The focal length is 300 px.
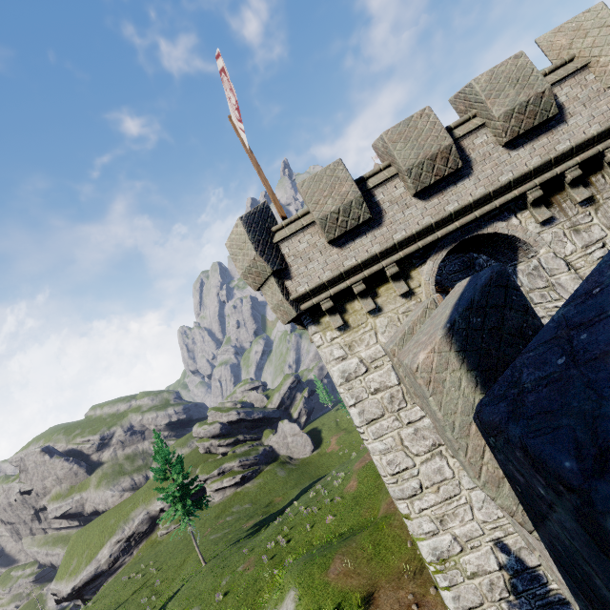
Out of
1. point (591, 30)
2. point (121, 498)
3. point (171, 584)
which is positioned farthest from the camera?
point (121, 498)

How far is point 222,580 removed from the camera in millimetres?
26703

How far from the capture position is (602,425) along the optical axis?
720 millimetres

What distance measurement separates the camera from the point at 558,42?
7930mm

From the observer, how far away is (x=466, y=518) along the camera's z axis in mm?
7727

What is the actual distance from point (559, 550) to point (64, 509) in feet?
314

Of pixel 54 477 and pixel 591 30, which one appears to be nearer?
pixel 591 30

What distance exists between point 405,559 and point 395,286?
1587cm

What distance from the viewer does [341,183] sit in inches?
317

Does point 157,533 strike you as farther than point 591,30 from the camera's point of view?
Yes

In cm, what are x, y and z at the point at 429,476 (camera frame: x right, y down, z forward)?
(325, 447, 797)

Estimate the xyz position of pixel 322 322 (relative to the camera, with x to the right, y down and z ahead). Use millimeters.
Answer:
(511, 511, 8836)

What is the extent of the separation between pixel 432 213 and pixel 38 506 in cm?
10348

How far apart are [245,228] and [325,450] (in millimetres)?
64078

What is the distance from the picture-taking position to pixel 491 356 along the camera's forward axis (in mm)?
2826

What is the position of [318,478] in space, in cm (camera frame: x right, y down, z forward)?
(211, 2661, 4666)

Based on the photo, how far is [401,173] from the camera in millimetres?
8055

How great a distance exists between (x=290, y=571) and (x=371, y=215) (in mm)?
23299

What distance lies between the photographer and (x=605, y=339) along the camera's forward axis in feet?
3.00

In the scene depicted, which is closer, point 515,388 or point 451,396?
point 515,388

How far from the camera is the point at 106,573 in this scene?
51.0 m

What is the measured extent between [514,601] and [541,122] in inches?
462

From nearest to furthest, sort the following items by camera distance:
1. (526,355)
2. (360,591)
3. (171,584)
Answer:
(526,355)
(360,591)
(171,584)
